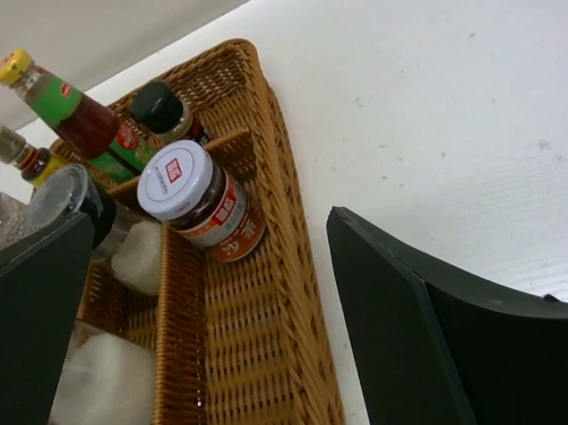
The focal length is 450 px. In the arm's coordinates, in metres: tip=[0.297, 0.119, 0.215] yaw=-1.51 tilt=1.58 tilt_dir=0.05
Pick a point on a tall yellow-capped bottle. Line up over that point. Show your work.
Tall yellow-capped bottle: pixel (14, 67)
Where the gripper would land: (387, 361)
Offset right in the image: about -0.182 m
Offset up in the image: about 0.202 m
Image right, in the arm's axes = (cos(yaw), sin(yaw)) = (cos(-1.51), sin(-1.51)) = (0.061, -0.998)
Image up, in the arm's axes = (-sin(yaw), cos(yaw)) = (0.998, 0.061)
Move = offset right * image right + offset up * image up = -0.182 * (0.061, -0.998) + 0.202 * (0.998, 0.061) = (0.190, 0.194) m
Target = tip + move = (0.297, 0.119) + (0.190, 0.194) = (0.487, 0.313) m
Distance to move = sqrt(0.190^2 + 0.194^2) = 0.272 m
Lined up before the move (within 0.02 m)? 0.272 >= 0.02, so no
